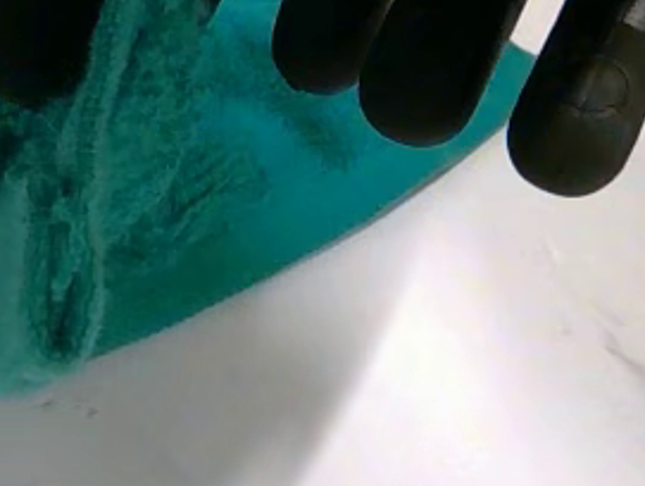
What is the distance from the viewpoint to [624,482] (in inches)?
9.88

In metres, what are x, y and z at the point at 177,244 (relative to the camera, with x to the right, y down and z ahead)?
(-0.030, 0.000, 0.194)

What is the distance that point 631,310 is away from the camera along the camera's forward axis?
32.3 centimetres

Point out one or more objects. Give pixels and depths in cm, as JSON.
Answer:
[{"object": "green towel", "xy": [222, 177], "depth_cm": 21.4}]

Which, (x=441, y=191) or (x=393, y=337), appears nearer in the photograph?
(x=393, y=337)

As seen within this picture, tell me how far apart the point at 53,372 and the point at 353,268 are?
0.099 m

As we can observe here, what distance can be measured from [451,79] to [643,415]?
18.7 centimetres

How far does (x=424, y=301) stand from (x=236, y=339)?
0.228 ft

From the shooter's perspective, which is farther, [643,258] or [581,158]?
[643,258]

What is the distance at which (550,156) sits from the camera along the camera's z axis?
118mm

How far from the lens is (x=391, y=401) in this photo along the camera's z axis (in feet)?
0.699

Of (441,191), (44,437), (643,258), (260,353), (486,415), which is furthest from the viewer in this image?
(643,258)

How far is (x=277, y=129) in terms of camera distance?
244 millimetres

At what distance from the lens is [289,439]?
186mm

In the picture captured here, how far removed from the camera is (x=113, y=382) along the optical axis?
167 mm

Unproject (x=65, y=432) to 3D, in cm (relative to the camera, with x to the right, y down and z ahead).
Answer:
(-4.2, 3.1, 15.4)

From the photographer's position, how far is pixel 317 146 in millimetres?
250

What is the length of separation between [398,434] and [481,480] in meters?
0.024
